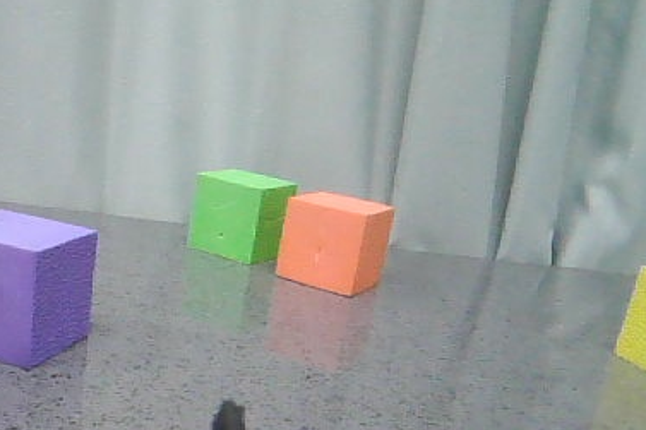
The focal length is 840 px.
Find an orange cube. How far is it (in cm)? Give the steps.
Location: (336, 235)
Edge pixels: (283, 233), (386, 253)
Apparent span = √((386 − 283)² + (253 − 233)²) = 105 px
Actual span ≈ 7.9 cm
Depth = focal length × actual span / apparent span = 840 × 7.9 / 105 = 63.2 cm
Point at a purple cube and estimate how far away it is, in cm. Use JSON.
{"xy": [16, 269], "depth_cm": 39.6}
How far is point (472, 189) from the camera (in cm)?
76.0
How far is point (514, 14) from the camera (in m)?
0.717
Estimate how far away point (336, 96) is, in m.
0.732
